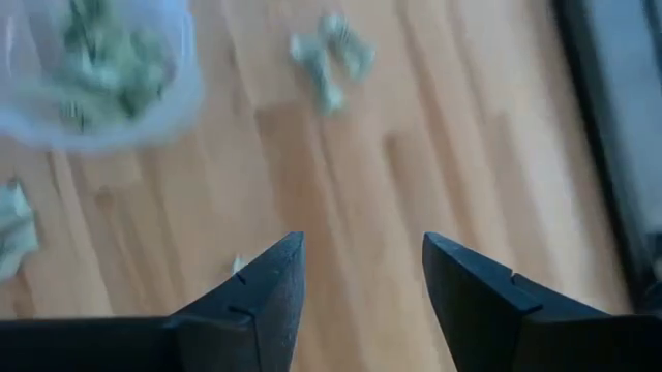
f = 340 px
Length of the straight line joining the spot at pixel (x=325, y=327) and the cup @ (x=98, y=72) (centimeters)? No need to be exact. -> About 25 centimetres.
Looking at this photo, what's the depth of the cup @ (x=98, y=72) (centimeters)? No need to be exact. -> About 24 centimetres.
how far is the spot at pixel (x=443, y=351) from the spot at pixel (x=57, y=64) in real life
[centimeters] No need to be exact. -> About 36 centimetres.
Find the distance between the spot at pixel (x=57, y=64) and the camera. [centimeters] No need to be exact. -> About 23 centimetres.
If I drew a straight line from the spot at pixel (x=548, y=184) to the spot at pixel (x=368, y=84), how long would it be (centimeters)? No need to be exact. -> About 18 centimetres.
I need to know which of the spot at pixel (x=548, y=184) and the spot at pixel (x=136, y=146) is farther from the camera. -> The spot at pixel (x=548, y=184).
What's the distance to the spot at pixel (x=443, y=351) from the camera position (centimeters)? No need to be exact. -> About 27 centimetres.
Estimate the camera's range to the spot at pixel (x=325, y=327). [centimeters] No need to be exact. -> About 26 centimetres.
